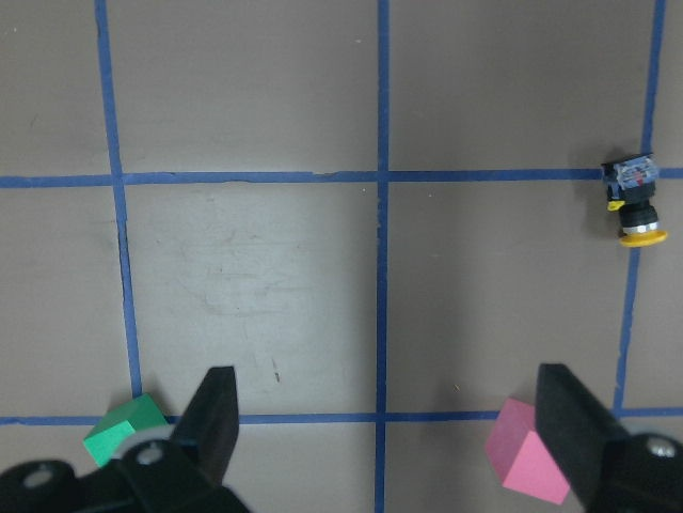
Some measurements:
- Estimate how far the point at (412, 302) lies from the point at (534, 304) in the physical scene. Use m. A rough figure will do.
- 0.12 meters
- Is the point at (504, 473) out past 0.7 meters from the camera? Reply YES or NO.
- NO
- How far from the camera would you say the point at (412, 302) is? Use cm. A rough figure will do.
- 47 centimeters
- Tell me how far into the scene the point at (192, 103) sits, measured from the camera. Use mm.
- 435 millimeters
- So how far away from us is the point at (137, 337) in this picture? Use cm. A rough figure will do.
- 48 centimeters
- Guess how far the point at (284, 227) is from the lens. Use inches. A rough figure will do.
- 18 inches
